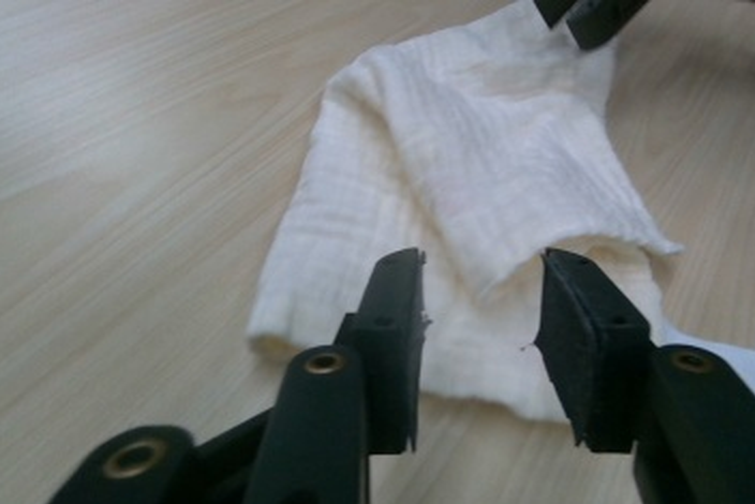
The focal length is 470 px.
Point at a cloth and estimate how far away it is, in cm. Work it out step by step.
Pixel: (487, 138)
Edges: (306, 155), (683, 248)
Size in pixels = √((683 − 306)² + (248 − 155)²) = 388 px
Physical size ≈ 17.2 cm
Distance from the camera = focal length × physical size ÷ size in pixels = 470 × 17.2 ÷ 388 = 20.8 cm
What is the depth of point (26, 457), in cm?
12.8
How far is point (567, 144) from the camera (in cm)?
22.7
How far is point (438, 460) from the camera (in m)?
0.145
